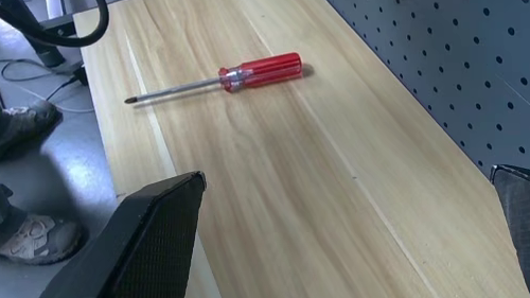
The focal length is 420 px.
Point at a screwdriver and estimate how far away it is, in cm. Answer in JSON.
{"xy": [285, 67], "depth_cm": 42.7}
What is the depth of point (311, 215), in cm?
33.7
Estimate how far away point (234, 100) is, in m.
0.42
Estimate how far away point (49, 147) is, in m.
1.19
